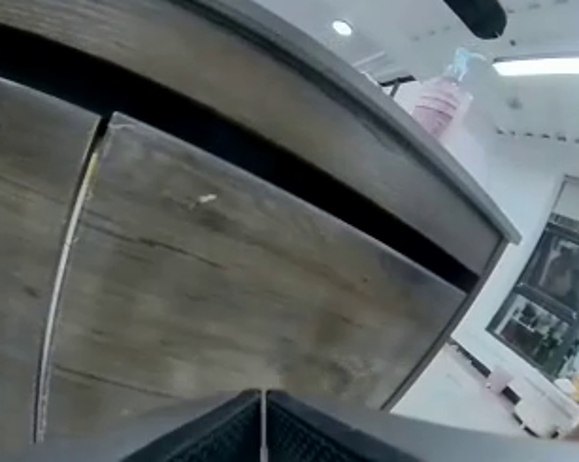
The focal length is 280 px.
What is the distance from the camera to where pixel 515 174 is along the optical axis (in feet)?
11.124

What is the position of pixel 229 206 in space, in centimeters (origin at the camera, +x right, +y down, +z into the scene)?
(-3.9, -1.6, 18.3)

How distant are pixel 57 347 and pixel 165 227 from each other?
13.4 cm

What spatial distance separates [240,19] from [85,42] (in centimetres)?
8.8

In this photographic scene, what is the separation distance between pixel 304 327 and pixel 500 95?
400.2 centimetres

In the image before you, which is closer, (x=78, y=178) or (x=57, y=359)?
(x=78, y=178)

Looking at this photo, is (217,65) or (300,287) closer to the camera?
(217,65)

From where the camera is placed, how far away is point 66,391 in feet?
0.587

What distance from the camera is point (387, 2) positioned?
8.186 ft

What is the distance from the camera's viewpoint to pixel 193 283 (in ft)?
0.624

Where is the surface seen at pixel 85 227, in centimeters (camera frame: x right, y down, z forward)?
(-12.8, -0.4, 15.4)

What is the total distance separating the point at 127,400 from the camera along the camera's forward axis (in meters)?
0.201

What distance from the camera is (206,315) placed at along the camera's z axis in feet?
0.659

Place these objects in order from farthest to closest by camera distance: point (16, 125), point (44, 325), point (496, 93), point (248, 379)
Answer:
point (496, 93)
point (248, 379)
point (44, 325)
point (16, 125)

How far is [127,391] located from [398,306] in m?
0.259

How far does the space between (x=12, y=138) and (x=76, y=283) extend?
0.103 meters

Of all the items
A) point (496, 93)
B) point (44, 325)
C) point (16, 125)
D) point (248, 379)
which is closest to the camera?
point (16, 125)

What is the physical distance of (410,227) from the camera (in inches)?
9.23

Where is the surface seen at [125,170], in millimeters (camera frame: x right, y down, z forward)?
(-98, -38, 155)

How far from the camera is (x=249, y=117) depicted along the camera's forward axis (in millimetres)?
166

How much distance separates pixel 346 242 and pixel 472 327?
3984mm

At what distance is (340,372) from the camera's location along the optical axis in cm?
26.6

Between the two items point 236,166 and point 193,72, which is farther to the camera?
point 236,166
